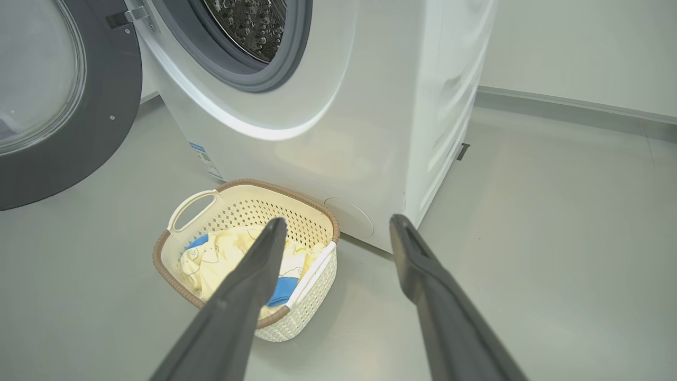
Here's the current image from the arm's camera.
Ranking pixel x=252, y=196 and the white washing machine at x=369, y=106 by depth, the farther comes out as pixel x=252, y=196.
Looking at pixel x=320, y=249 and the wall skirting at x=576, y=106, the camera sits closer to pixel x=320, y=249.
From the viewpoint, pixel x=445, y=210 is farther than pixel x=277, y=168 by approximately 84mm.
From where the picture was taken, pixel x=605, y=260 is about 471mm away.
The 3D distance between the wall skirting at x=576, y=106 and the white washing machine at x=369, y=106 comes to 789mm.
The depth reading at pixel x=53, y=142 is 419mm.
